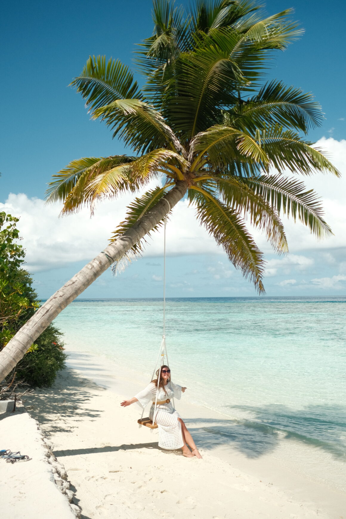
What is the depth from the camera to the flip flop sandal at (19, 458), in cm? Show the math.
Opposite edges: (5, 461), (29, 457)
Physical span parallel to the image plane ≈ 20.9 cm
Span in pixels = √((29 - 5)² + (461 - 457)²) = 24 px
Focal length ≈ 380 px
Depth = focal length × physical span / span in pixels = 380 × 20.9 / 24 = 330.9 cm
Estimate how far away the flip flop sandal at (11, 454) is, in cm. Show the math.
Opposite edges: (0, 454), (21, 455)
Physical span parallel to the image plane ≈ 19.0 cm
Span in pixels = √((21 - 0)² + (455 - 454)²) = 21 px
Depth = focal length × physical span / span in pixels = 380 × 19.0 / 21 = 343.8 cm
